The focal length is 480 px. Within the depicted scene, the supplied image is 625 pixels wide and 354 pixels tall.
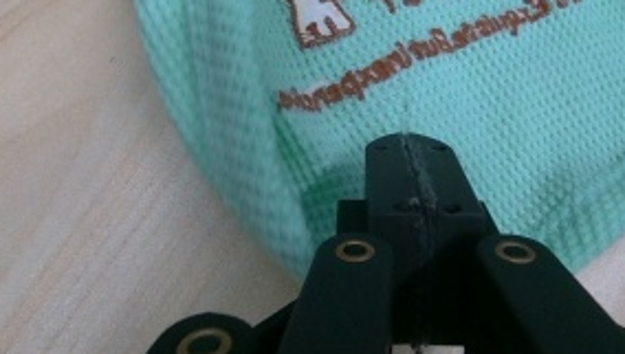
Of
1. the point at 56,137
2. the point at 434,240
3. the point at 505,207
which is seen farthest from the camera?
the point at 56,137

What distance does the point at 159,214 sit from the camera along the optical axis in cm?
11.2

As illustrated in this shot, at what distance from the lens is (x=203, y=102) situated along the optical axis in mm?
96

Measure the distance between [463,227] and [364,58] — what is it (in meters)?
0.056

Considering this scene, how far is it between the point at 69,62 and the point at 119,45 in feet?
0.041

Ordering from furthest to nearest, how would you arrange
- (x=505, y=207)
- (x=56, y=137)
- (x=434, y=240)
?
(x=56, y=137) > (x=505, y=207) > (x=434, y=240)

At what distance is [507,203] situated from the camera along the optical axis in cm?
9.9

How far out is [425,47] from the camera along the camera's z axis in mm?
120

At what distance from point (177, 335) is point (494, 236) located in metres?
0.048

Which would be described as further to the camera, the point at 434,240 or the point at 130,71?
the point at 130,71

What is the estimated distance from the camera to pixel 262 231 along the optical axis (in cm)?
9.0

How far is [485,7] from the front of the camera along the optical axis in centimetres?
12.4

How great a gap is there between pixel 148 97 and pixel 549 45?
0.345ft

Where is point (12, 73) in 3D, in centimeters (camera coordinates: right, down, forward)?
(-7.1, -2.5, 12.1)

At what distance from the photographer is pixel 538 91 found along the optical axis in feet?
0.389

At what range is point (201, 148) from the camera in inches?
3.94

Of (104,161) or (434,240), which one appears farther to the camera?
(104,161)

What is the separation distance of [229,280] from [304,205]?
2.8cm

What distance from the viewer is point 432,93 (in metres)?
0.116

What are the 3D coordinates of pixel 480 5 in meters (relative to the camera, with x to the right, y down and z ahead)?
(0.046, -0.047, 0.124)

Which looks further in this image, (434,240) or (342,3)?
(342,3)

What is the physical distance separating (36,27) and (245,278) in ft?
0.270

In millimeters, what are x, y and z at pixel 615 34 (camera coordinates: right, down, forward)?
(86, -40, 124)
